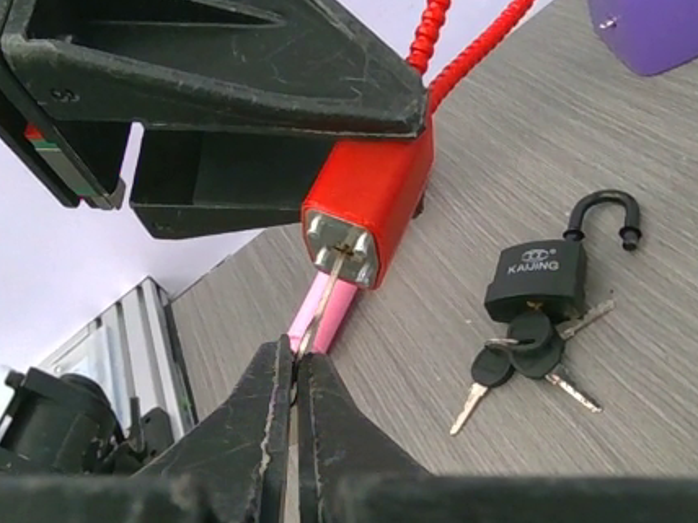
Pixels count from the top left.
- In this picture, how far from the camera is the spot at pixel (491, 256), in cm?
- 50.6 centimetres or so.
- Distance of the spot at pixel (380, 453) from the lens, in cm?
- It's about 8.9 centimetres away.
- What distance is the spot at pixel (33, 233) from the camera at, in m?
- 0.700 metres.
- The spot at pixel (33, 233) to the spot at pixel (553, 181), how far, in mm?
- Estimated: 502 millimetres.
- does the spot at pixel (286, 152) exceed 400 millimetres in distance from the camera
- nope
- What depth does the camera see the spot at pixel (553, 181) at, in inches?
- Approximately 20.6 inches.
